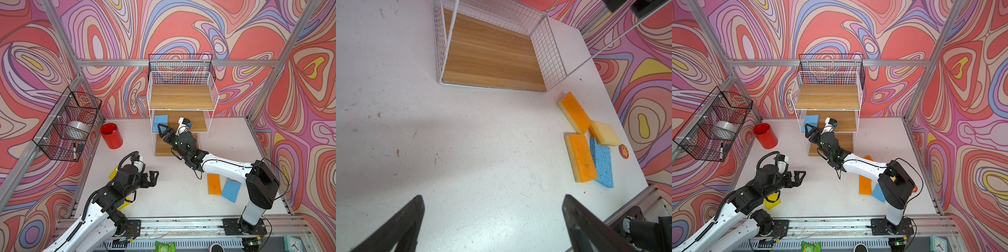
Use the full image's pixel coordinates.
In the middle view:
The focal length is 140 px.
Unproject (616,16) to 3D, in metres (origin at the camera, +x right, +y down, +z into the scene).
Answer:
(0.502, -0.465, 0.672)

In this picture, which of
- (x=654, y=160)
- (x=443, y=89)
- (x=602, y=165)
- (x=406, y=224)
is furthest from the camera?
(x=654, y=160)

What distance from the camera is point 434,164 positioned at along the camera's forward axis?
22.8cm

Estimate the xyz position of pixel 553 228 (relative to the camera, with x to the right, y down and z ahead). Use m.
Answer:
(0.103, 0.202, 0.308)

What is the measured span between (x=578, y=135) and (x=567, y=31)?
49.4cm

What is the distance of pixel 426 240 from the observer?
0.194 m

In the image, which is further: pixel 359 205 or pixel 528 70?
pixel 528 70

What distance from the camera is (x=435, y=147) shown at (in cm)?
23.5

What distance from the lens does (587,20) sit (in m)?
0.739

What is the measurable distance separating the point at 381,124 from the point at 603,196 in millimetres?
553

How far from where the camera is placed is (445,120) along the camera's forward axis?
0.258m

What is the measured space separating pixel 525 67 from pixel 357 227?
1.449 ft

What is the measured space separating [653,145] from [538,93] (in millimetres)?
542

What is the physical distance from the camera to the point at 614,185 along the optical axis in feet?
1.540

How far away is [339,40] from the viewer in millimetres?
208

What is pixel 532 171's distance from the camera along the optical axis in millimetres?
326

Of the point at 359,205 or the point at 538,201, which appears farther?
the point at 538,201
